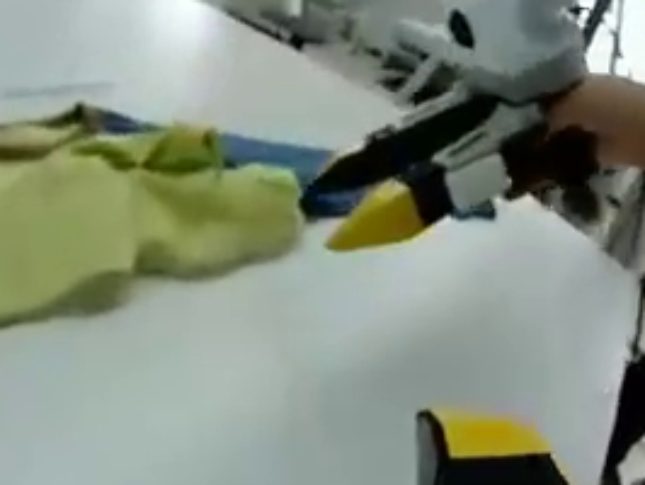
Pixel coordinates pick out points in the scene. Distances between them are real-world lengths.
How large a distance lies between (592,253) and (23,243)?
26.14 inches

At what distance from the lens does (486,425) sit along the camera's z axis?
10.9cm

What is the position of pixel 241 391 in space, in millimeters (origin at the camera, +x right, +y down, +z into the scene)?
(-39, 77, 256)

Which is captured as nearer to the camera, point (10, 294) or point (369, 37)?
point (10, 294)

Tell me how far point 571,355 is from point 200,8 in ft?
2.859

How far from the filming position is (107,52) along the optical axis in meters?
0.562

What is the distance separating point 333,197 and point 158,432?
269 mm

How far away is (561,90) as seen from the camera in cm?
26.4

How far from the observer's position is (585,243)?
25.79 inches

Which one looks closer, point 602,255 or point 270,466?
point 270,466

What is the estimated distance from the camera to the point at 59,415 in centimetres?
19.9

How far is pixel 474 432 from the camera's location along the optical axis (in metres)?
0.105

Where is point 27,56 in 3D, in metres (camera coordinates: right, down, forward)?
(-0.317, -0.206, 0.473)

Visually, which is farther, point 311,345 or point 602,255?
point 602,255

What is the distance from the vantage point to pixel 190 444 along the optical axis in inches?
8.62

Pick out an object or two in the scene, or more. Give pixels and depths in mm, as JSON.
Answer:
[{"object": "white table", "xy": [236, 379], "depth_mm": 260}, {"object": "garment", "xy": [66, 236], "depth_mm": 268}]

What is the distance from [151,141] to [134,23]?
444 millimetres

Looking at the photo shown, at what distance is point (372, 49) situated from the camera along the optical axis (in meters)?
3.216
